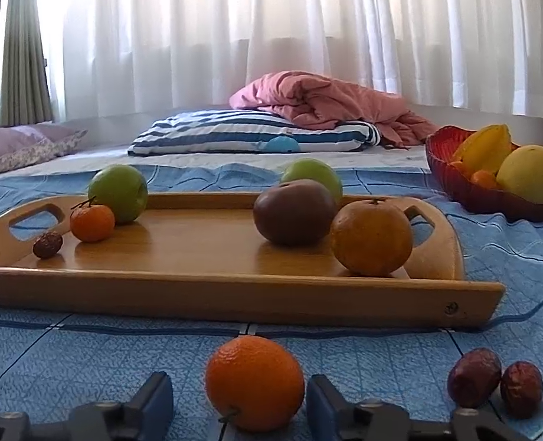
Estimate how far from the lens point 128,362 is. The depth is 18.5 centimetres.
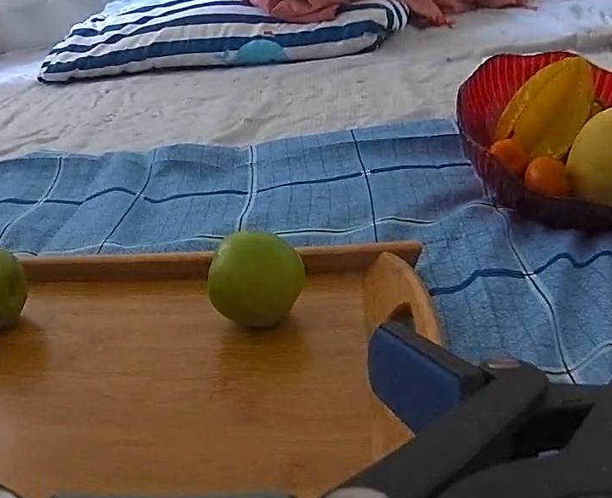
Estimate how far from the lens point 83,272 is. The depth is 44.4 centimetres.
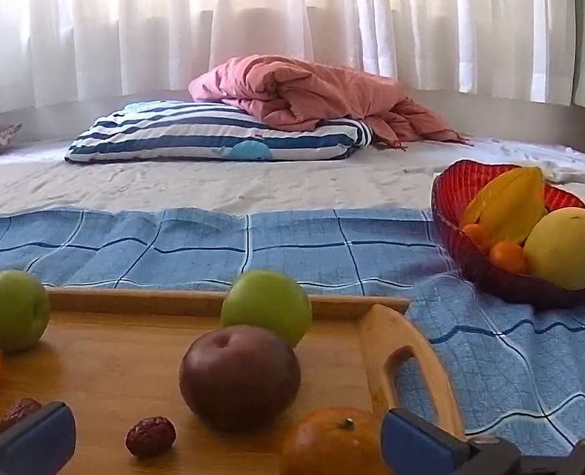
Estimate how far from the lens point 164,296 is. The depth is 37.0 centimetres.
